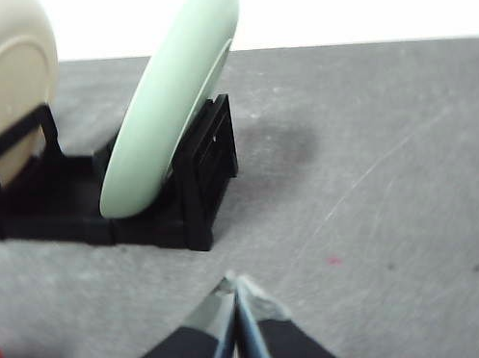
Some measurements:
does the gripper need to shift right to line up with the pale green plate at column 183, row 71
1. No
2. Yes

1.

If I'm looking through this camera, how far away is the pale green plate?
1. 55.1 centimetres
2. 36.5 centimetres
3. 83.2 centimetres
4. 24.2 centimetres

4.

